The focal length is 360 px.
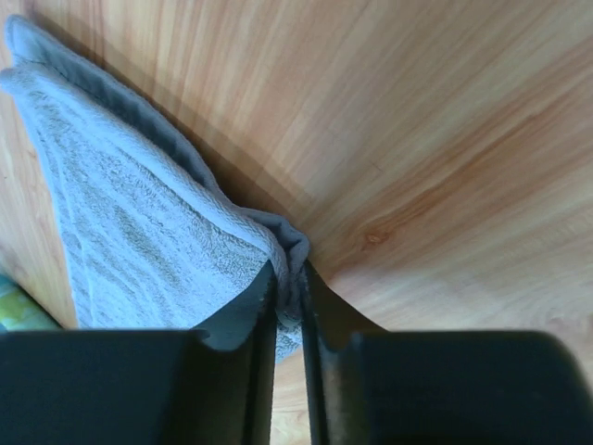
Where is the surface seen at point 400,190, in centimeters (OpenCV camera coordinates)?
(3.1, -0.9, 10.3)

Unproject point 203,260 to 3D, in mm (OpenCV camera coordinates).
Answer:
(-42, 18, 168)

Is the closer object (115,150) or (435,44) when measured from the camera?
(435,44)

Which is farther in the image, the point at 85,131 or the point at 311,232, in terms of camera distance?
the point at 85,131

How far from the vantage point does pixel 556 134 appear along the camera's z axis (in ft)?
0.24

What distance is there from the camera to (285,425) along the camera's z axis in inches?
11.27

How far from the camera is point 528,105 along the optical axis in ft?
0.24

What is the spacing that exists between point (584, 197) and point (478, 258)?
0.03 meters

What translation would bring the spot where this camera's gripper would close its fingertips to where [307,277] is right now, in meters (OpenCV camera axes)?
(0.006, -0.001, -0.028)

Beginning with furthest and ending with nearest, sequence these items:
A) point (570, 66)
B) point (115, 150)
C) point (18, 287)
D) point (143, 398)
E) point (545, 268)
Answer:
point (18, 287) → point (115, 150) → point (545, 268) → point (570, 66) → point (143, 398)

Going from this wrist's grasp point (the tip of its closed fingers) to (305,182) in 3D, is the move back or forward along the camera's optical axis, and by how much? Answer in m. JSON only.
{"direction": "back", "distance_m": 0.029}

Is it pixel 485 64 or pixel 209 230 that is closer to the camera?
pixel 485 64

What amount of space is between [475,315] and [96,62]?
0.17 m

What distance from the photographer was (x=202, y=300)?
0.656ft

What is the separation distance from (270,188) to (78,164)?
11.4cm

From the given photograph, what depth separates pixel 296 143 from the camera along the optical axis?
113mm

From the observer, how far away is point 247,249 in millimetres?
144

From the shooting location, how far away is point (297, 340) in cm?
16.1

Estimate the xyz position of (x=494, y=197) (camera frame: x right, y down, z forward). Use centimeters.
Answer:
(5.0, -0.6, 8.9)

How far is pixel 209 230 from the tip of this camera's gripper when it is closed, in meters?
0.04

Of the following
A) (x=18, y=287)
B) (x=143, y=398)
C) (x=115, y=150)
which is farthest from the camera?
(x=18, y=287)

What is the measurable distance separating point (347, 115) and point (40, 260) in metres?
0.45

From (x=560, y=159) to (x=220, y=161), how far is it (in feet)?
0.35

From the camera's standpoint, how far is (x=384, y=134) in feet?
0.31

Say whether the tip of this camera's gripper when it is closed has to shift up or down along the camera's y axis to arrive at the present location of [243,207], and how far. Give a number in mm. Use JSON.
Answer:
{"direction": "up", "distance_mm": 26}

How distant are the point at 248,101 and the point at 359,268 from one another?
0.07 m

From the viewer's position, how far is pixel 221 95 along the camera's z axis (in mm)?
118
